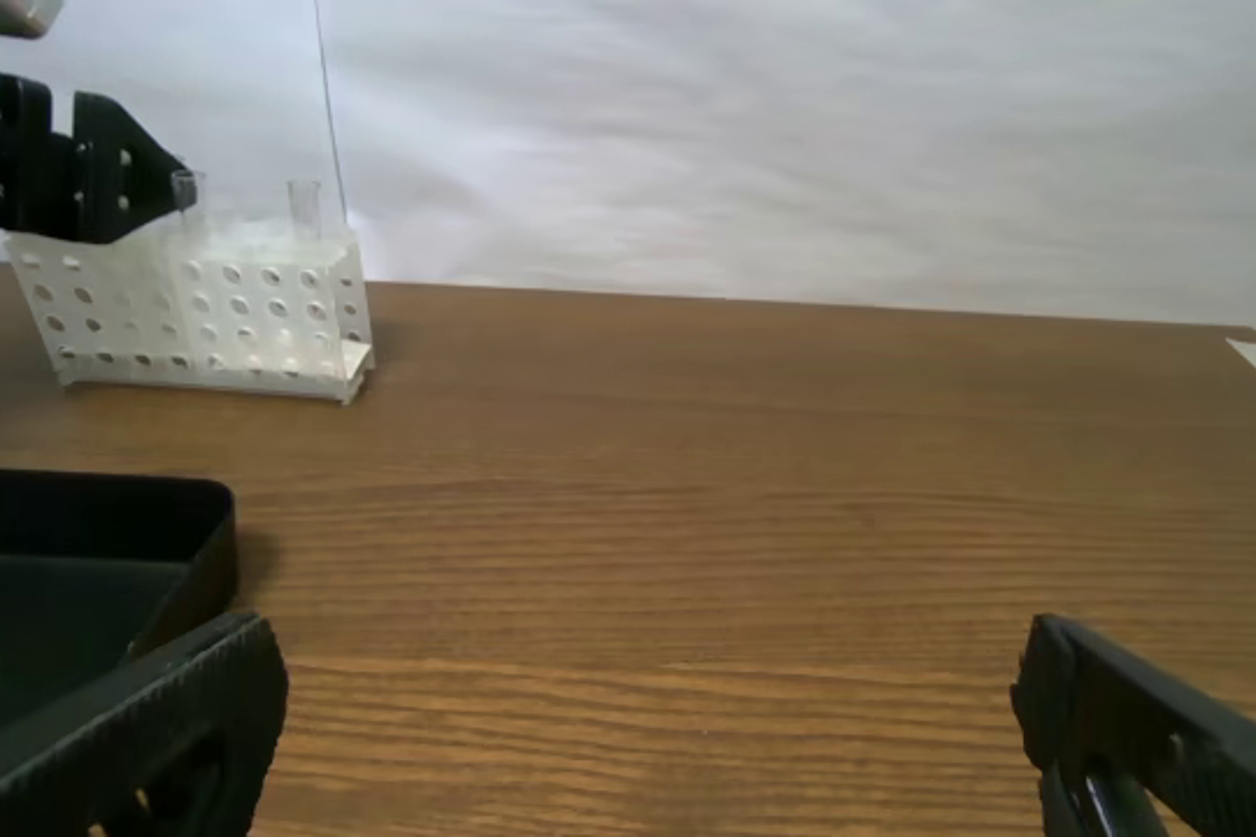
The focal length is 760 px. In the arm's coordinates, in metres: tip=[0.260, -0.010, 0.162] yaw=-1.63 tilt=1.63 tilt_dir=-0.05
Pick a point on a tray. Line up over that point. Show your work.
Tray: pixel (47, 584)
Where the gripper would land: below the image
Error right in the image ≈ -0.259 m
Error up in the image ≈ 0.153 m
Image right, in the arm's axes = (cos(yaw), sin(yaw)) = (cos(-1.63), sin(-1.63)) = (-0.059, -0.998)
Image up, in the arm's axes = (-sin(yaw), cos(yaw)) = (0.998, -0.059)
Move = error right · image right + error up · image up = -0.259 · (-0.059, -0.998) + 0.153 · (0.998, -0.059) = (0.168, 0.249) m
New position = tip + move = (0.260, -0.010) + (0.168, 0.249) = (0.428, 0.239) m
Distance to move = √(0.168² + 0.249²) = 0.300 m
Lined up before moving (within 0.02 m)? 0.300 ≥ 0.02, so no
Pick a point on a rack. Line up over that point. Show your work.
Rack: pixel (198, 315)
Where the gripper would land: below the image
Error right in the image ≈ -0.278 m
Error up in the image ≈ 0.321 m
Image right, in the arm's axes = (cos(yaw), sin(yaw)) = (cos(-1.63), sin(-1.63)) = (-0.059, -0.998)
Image up, in the arm's axes = (-sin(yaw), cos(yaw)) = (0.998, -0.059)
Move = error right · image right + error up · image up = -0.278 · (-0.059, -0.998) + 0.321 · (0.998, -0.059) = (0.337, 0.259) m
New position = tip + move = (0.260, -0.010) + (0.337, 0.259) = (0.597, 0.249) m
Distance to move = √(0.337² + 0.259²) = 0.425 m
Lined up before moving (within 0.02 m)? 0.425 ≥ 0.02, so no
